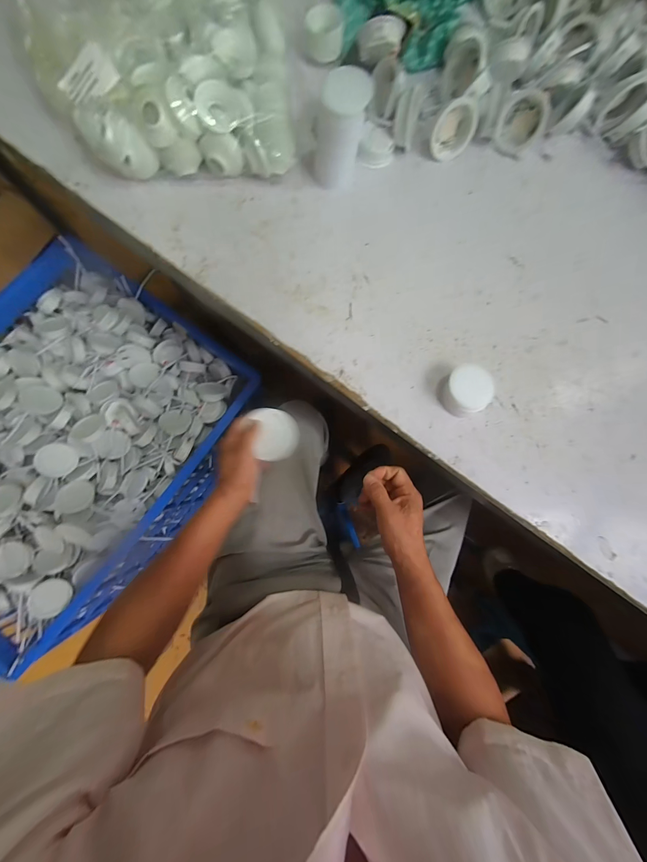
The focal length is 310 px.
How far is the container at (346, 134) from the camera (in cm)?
43.6
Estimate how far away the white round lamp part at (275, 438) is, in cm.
43.0
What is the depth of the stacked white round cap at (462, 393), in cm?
43.4
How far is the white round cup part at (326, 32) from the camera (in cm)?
50.1
